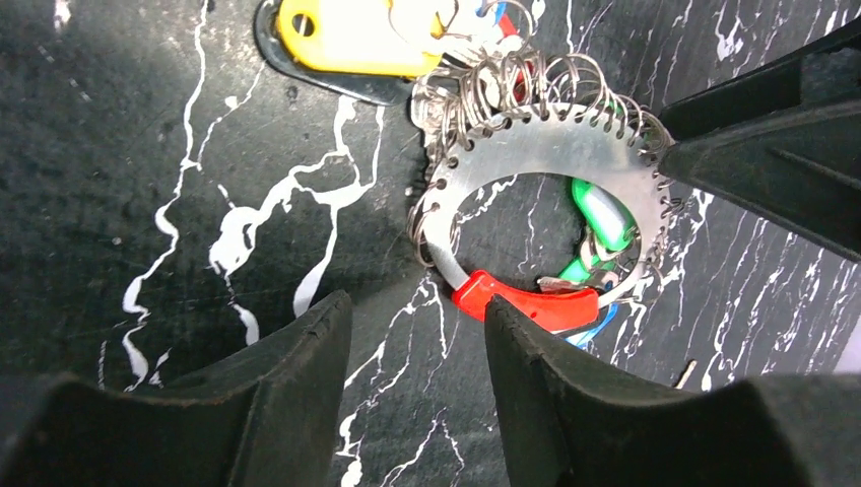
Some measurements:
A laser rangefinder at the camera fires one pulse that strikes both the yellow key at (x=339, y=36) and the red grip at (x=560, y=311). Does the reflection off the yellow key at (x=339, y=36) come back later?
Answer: no
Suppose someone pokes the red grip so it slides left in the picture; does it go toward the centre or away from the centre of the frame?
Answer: toward the centre
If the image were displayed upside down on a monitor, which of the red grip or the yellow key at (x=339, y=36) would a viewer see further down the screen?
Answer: the yellow key
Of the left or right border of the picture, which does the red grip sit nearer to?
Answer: right
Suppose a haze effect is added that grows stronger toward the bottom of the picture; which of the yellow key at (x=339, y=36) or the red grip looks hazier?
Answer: the red grip
